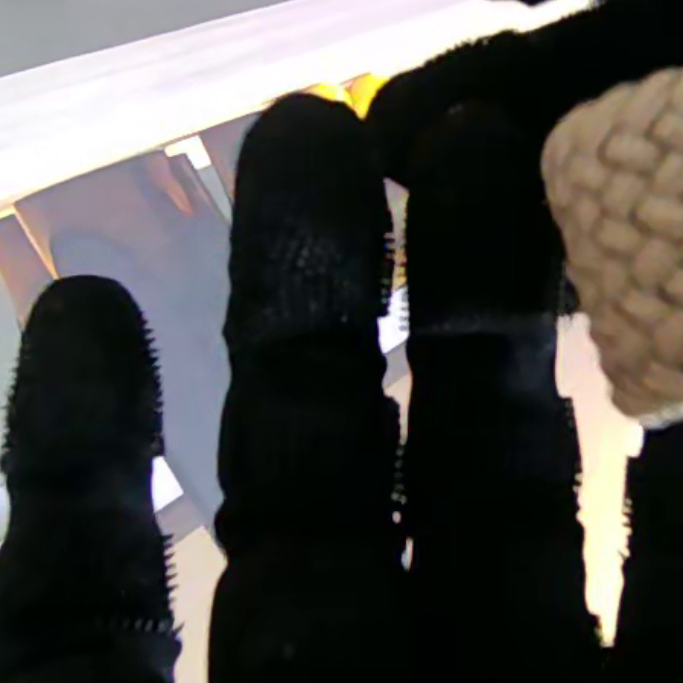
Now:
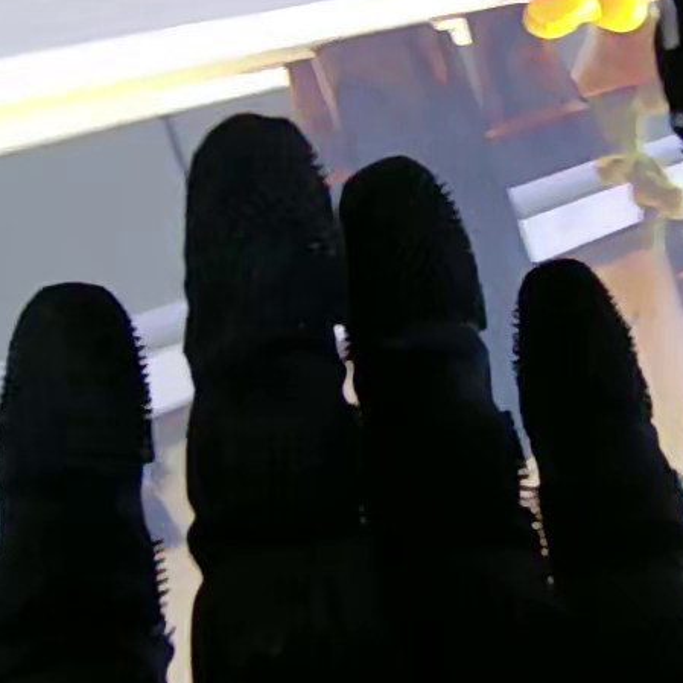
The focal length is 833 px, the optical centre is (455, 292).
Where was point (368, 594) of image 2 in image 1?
on the gripper
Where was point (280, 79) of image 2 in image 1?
out of view
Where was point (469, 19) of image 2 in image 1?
[204, 137]
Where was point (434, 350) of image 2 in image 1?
on the gripper
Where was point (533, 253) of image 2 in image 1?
hidden
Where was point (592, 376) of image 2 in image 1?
moved
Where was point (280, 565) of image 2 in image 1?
on the gripper
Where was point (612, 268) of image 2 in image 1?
hidden
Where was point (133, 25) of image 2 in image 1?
out of view
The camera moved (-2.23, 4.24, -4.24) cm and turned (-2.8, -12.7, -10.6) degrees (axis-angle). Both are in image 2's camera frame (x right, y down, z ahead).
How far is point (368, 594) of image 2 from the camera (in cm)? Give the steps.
Match in image 1: it moves with the camera, so can't triangulate
Depth by eye ~ 8.8 cm
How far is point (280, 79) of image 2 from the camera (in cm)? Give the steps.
Match in image 1: out of view, so can't triangulate
Depth by eye ~ 41.9 cm
